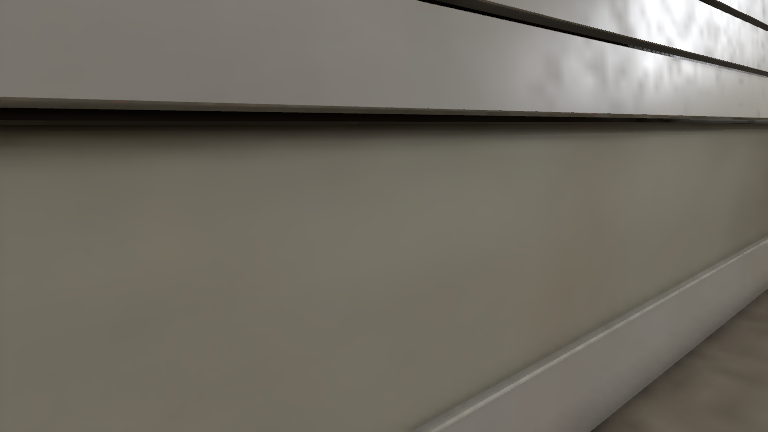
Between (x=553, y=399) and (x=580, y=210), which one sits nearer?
(x=553, y=399)

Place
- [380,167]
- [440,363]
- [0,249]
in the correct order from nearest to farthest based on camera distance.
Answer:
[0,249], [380,167], [440,363]

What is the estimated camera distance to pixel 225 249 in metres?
0.159

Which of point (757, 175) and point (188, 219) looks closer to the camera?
point (188, 219)

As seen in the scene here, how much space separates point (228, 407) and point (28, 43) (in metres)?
0.176

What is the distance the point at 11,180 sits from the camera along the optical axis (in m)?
0.123

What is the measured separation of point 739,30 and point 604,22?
0.365 meters

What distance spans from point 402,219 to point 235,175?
0.342ft

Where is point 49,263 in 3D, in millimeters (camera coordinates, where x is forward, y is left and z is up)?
(128, 139, -20)

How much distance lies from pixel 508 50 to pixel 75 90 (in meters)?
0.248

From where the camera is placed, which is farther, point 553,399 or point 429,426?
point 553,399

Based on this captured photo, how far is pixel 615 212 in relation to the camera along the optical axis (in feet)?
1.092

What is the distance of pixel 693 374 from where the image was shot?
0.365 m

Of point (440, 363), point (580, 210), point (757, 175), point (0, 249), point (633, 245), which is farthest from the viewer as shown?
point (757, 175)

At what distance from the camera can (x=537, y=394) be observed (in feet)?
0.861

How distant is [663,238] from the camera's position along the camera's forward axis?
386 mm

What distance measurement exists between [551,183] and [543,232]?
0.046 m

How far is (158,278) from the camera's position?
146 millimetres

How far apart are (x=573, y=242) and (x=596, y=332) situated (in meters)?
0.100

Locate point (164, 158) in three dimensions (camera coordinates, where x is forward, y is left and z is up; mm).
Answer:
(146, 104, 27)

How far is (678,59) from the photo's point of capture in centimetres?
35.8

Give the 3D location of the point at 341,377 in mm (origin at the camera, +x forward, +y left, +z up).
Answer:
(189, 26, -99)

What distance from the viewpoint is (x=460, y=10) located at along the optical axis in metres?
0.206
